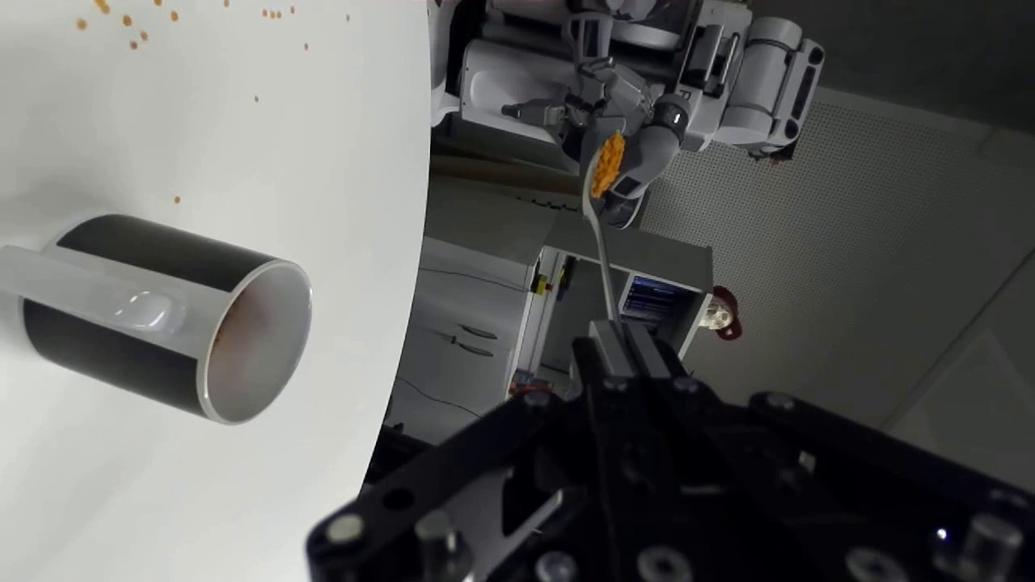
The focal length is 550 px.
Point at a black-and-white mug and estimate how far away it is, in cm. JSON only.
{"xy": [163, 309], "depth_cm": 23.0}
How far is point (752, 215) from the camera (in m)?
2.717
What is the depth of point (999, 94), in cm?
226.4
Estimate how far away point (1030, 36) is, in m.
2.167
